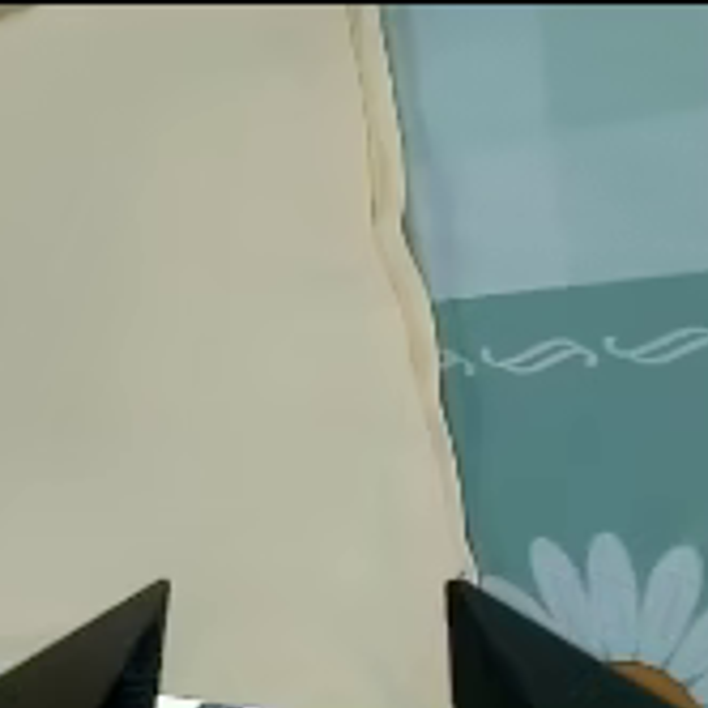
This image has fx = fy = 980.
(1) Not the pixel distance, the real one: how far is the point at (573, 172) from the point at (253, 535), in centimeters?
Solution: Looks like 16.0 cm.
(2) Estimate the distance between the camera and the point at (573, 172). (Unit: centimeters)
Solution: 26.6 cm.
(3) Let me check the distance from the point at (526, 535) to the point at (646, 343). (Unit: centimeters)
Solution: Roughly 6.9 cm in a straight line.
(4) what is distance between the point at (270, 223) and the point at (479, 582)
(Unit: centimeters)
Solution: I'd say 13.0 cm.
(5) Can you tell how far the point at (253, 535) is from the camera, in centimeters?
Solution: 33.5 cm.
(6) Please tell me the depth of the point at (526, 535) as seen from the camera. (Unit: centimeters)
Solution: Depth: 29.7 cm.
(7) Need depth of the point at (270, 223) from the camera. (Unit: centimeters)
Solution: The depth is 30.6 cm.
